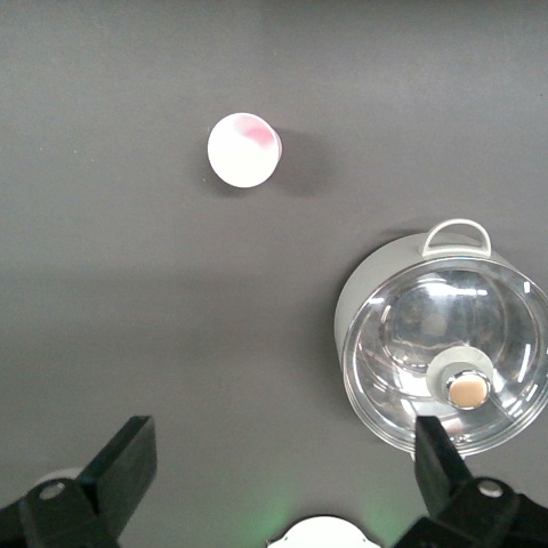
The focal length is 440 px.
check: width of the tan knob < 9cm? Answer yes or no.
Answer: Yes
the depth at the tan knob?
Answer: ~42.3cm
